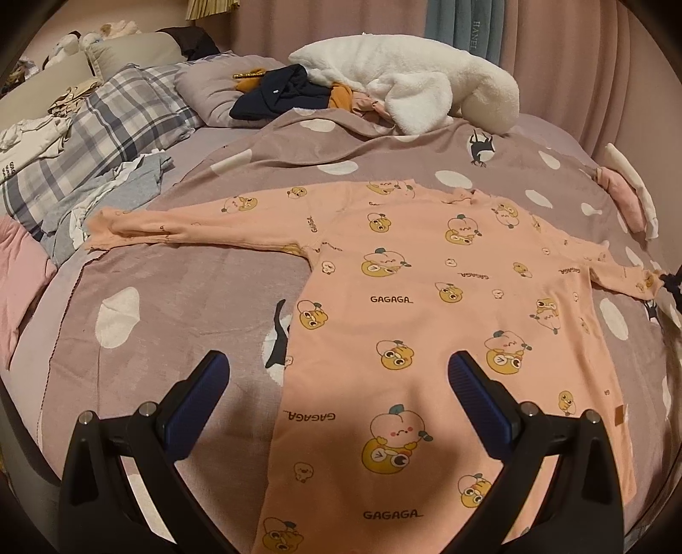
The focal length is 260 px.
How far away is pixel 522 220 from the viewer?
0.29 meters

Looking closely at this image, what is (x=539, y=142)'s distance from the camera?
58.1 centimetres

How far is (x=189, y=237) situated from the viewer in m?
0.25

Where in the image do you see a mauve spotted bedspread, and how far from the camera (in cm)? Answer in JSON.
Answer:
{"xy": [170, 307], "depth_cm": 19.6}

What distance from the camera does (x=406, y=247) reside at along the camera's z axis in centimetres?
25.7

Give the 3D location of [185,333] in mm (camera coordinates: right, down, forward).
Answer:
(-126, 43, 180)

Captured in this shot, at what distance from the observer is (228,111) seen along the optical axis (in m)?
0.56

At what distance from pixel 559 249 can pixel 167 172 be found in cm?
68.8

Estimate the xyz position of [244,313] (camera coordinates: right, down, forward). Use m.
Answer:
(-0.079, 0.027, 0.199)

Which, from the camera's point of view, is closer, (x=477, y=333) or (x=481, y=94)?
(x=477, y=333)

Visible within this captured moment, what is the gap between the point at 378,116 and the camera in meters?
0.49

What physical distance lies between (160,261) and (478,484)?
33.9cm

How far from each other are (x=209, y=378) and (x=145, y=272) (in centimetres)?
21.0

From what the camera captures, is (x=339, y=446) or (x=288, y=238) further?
(x=288, y=238)

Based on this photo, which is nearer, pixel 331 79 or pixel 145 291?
pixel 145 291

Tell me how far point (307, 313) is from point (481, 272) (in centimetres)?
17.4

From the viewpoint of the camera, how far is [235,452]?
0.409 ft

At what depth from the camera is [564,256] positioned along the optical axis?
257mm
